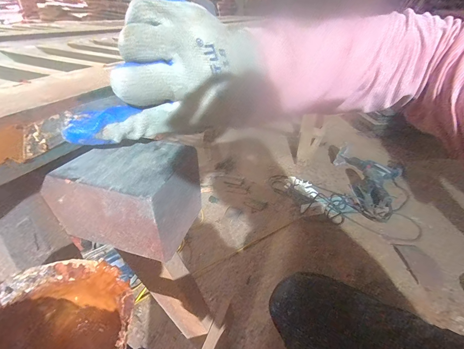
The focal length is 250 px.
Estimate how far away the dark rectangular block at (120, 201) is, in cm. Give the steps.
Endpoints: (41, 194), (201, 194)
True size ≈ 12.8 cm
Size in the image = 201 − 41 = 160 px
Depth = focal length × true size ÷ size in the image = 250 × 12.8 ÷ 160 = 20.0 cm
